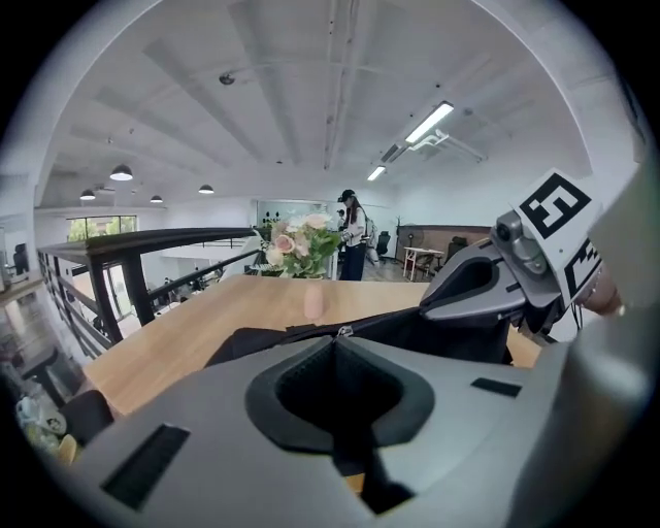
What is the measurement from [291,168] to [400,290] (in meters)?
6.064

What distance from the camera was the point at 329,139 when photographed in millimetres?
3395

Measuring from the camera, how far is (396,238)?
5228mm

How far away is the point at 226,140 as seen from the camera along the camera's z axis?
10.695 ft

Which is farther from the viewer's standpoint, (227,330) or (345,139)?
(345,139)

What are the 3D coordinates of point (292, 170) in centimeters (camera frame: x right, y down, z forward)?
(-140.6, -344.9, 523.8)

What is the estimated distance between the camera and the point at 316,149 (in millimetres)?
4151

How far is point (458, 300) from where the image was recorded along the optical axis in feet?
0.406

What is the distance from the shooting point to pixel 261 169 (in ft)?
16.188

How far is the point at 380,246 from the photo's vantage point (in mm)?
5196

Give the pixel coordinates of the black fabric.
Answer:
(259, 344)

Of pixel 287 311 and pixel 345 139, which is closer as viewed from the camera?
pixel 287 311

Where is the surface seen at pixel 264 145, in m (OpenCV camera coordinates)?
(-2.003, -3.583, 3.894)

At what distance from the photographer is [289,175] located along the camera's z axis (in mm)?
5253

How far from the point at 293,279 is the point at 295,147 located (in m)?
4.984

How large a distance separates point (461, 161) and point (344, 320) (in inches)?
167.34

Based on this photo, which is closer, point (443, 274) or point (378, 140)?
point (443, 274)

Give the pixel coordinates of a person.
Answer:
(350, 232)

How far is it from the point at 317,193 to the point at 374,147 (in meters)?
2.628
